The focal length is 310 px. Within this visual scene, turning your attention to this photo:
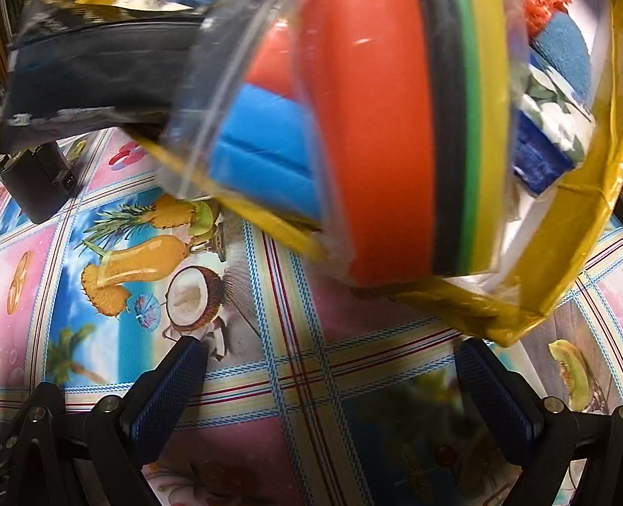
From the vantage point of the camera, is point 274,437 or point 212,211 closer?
point 274,437

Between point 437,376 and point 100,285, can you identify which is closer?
point 437,376

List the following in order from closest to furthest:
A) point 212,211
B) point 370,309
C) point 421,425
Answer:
point 421,425
point 370,309
point 212,211

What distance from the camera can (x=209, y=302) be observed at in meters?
0.131

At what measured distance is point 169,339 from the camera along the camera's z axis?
0.396ft

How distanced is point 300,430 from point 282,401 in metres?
0.013

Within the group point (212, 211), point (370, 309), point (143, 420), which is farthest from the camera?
point (212, 211)

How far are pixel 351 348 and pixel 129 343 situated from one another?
0.332 ft

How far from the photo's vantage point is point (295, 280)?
13.6 cm

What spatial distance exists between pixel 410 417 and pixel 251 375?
0.208 feet

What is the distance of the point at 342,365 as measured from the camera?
11.2 cm

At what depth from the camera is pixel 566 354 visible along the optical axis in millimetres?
98

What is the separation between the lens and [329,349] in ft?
0.381

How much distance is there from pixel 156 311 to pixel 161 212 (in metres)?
0.066

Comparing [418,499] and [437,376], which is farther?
[437,376]

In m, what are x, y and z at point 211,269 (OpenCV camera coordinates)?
(-0.049, 0.008, 0.141)

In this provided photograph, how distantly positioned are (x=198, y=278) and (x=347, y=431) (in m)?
0.095

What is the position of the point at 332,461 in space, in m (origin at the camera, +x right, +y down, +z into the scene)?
(0.006, 0.075, 0.090)

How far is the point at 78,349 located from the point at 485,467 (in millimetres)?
192

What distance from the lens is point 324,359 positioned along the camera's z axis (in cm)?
11.4

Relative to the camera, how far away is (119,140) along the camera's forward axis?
0.230 m

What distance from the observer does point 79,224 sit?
168 millimetres

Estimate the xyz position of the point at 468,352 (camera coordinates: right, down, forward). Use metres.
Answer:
(0.057, 0.037, 0.096)
